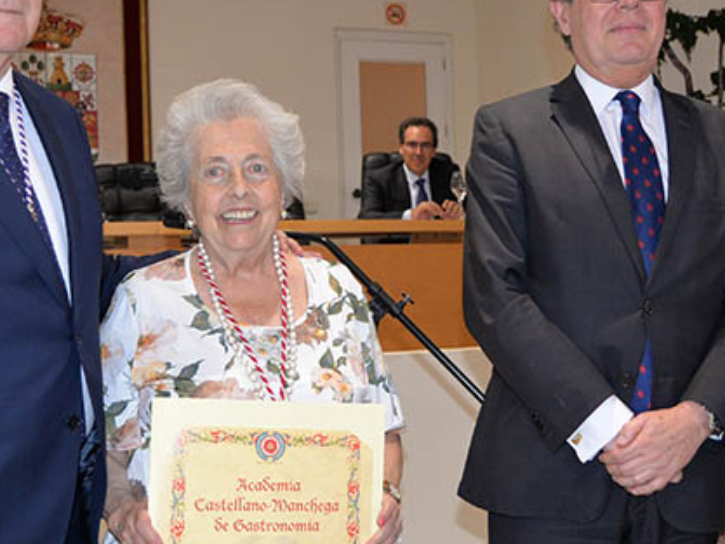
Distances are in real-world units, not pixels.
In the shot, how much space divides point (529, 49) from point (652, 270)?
6.95 m

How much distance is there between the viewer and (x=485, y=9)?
362 inches

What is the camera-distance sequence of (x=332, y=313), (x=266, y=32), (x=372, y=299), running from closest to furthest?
(x=332, y=313)
(x=372, y=299)
(x=266, y=32)

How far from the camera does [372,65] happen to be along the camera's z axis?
919cm

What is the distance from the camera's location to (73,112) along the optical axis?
1.73 meters

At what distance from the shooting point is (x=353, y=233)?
410 cm

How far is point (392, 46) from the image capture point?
917 cm

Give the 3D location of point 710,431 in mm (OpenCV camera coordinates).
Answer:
(583, 268, 1706)

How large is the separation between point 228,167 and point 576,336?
0.66m

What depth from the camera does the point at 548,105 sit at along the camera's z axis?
1892mm

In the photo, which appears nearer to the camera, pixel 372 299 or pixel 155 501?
pixel 155 501

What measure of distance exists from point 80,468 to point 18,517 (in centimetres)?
21

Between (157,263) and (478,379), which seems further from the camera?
(478,379)

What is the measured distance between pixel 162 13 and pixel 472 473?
737 centimetres

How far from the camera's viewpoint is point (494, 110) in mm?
1915

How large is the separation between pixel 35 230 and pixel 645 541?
1.12m

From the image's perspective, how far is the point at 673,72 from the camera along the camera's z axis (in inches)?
283

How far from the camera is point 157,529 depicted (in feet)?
4.83

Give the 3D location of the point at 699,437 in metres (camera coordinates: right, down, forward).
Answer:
(0.56, 0.27, 1.68)

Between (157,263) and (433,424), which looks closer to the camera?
(157,263)

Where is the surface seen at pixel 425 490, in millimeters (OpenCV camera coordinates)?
(244, 852, 3957)

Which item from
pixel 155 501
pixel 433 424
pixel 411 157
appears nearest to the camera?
pixel 155 501

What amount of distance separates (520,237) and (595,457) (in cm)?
41
